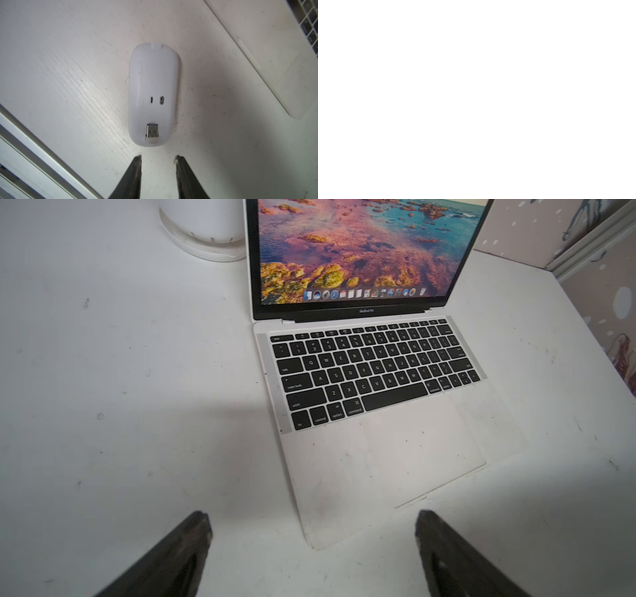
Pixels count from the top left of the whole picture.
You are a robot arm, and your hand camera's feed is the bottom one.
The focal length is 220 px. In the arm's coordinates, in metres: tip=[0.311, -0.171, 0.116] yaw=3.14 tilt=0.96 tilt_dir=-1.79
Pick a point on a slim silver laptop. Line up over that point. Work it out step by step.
Slim silver laptop: pixel (395, 447)
Spot straight below the gripper: (279, 516)
Offset right in the image ≈ 0.120 m
Offset up in the image ≈ 0.060 m
Image right, in the arm's axes = (cos(yaw), sin(yaw)) = (cos(3.14), sin(3.14)) = (-1.000, 0.002)
Image up, in the arm's axes = (-sin(yaw), cos(yaw)) = (-0.002, -1.000)
Move = offset right × image right + offset up × image up = 0.120 × (-1.000, 0.002) + 0.060 × (-0.002, -1.000) = (-0.120, -0.060) m
Target = tip + move = (0.311, -0.171) + (-0.120, -0.060) = (0.191, -0.231) m
Length of the move = √((-0.120)² + (-0.060)²) = 0.134 m
Already lined up (within 0.02 m)? 0.134 ≥ 0.02, so no
